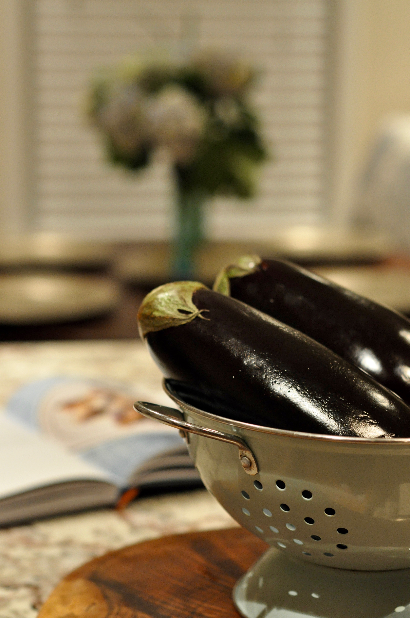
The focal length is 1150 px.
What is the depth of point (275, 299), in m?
0.860
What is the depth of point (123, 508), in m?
0.982
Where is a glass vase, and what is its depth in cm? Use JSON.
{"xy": [187, 233], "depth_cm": 196.5}
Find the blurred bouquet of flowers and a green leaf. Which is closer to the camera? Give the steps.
Blurred bouquet of flowers: at (183, 130), depth ~ 184.5 cm
Green leaf: at (169, 307), depth ~ 82.7 cm
Compare the depths: 82.7 < 184.5
Answer: green leaf
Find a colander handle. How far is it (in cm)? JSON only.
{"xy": [192, 428], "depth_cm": 79.5}
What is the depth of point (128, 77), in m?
1.960
